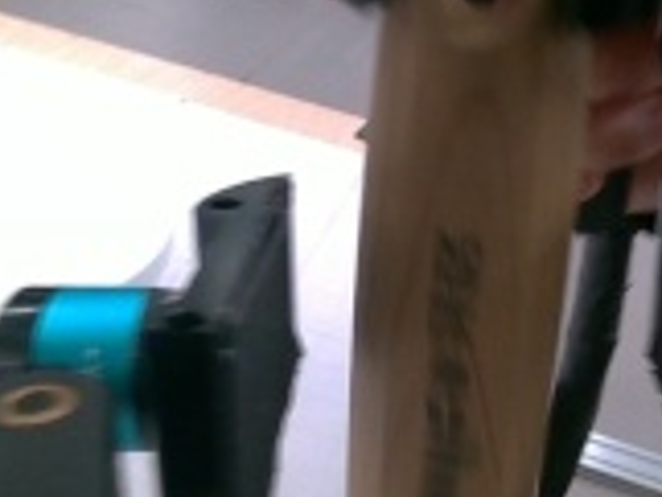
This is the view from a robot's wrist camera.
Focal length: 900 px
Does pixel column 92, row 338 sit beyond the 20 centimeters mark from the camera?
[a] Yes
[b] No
b
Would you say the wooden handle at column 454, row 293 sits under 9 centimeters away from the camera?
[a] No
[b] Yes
a
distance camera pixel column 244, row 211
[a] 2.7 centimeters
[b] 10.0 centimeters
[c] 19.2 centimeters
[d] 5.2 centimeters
b
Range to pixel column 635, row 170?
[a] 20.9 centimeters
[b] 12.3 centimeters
a
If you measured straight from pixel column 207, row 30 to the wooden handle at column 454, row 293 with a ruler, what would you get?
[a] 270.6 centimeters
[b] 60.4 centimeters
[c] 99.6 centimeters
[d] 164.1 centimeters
a
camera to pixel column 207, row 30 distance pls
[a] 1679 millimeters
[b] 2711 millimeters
b
